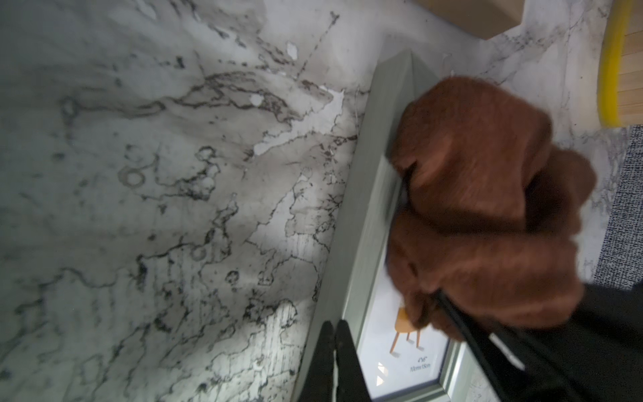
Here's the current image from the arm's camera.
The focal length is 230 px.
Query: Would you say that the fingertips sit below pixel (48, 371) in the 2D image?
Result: no
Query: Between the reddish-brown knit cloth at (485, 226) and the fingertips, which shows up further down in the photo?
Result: the fingertips
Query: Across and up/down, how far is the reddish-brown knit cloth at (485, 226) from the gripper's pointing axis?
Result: right: 59 millimetres, up: 43 millimetres
